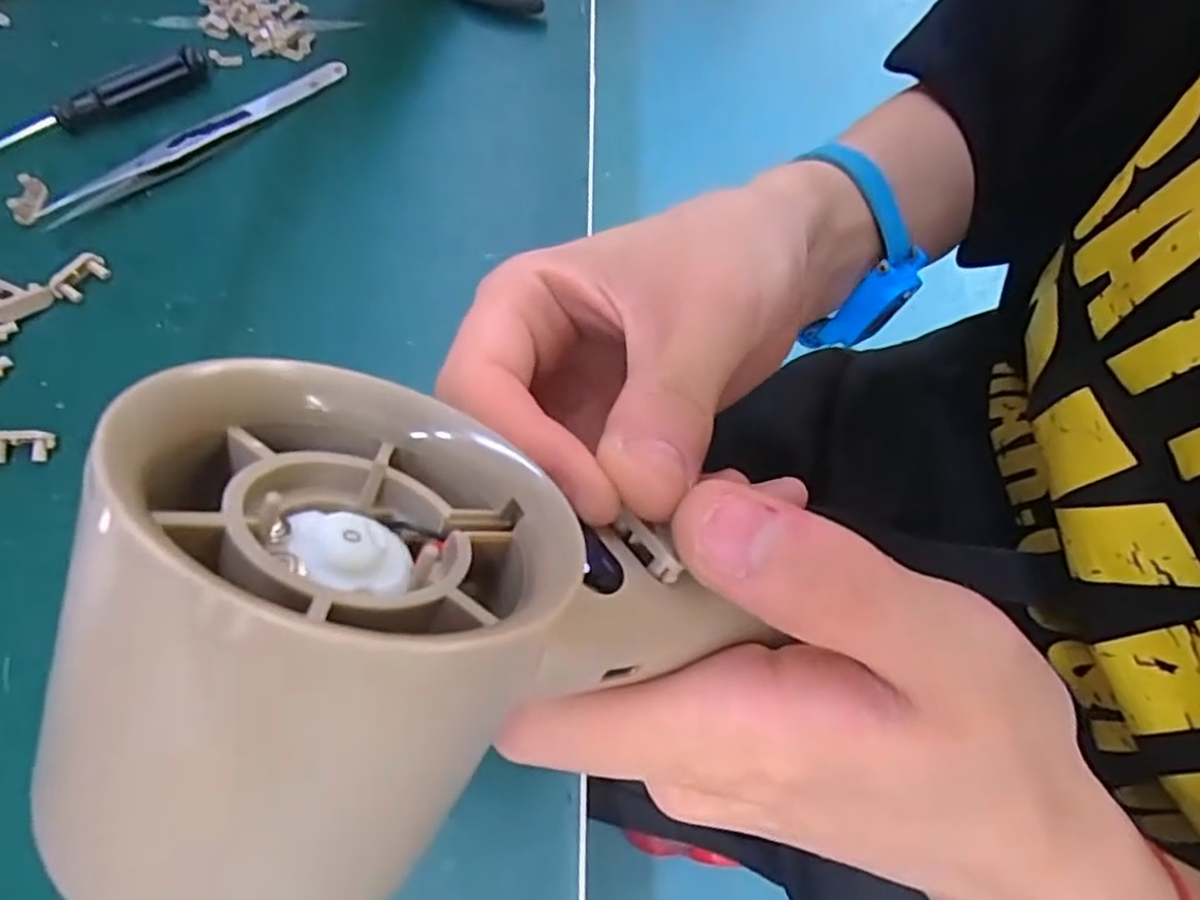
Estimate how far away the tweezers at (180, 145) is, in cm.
27.2
